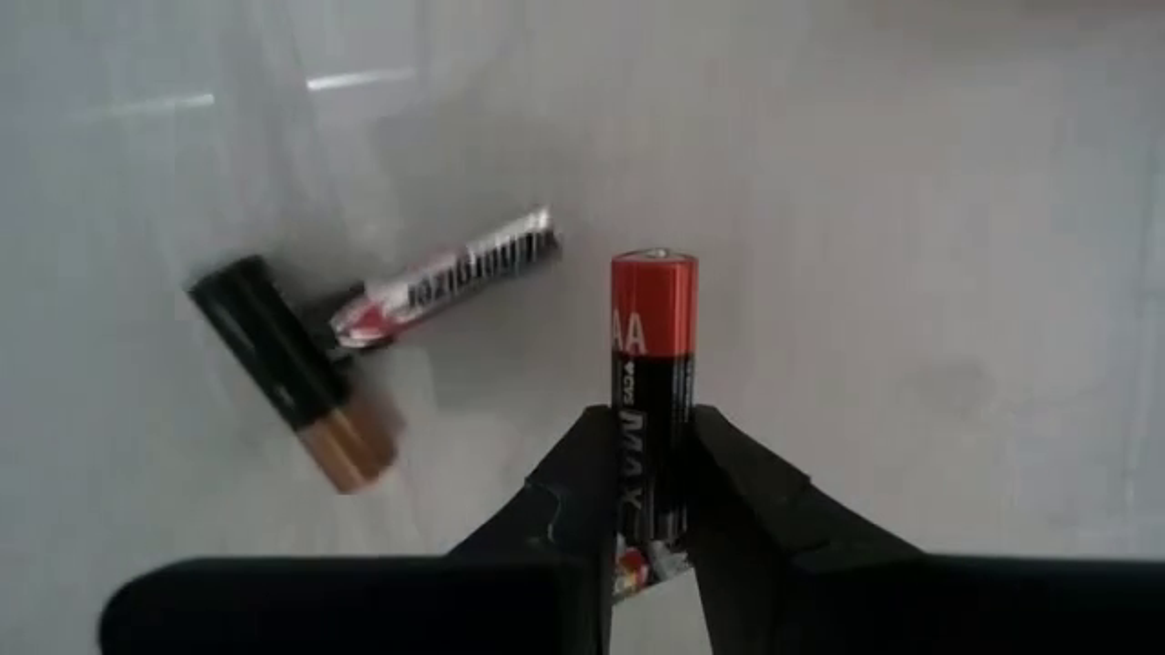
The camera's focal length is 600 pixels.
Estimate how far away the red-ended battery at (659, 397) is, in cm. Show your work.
True span ≈ 1.2 cm
Endpoints: (612, 397), (690, 397)
Span in the image = 690 − 612 = 78 px
Depth = focal length × true span ÷ span in the image = 600 × 1.2 ÷ 78 = 9.2 cm
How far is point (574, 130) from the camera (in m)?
0.117
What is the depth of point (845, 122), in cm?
12.5
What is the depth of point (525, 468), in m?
0.132
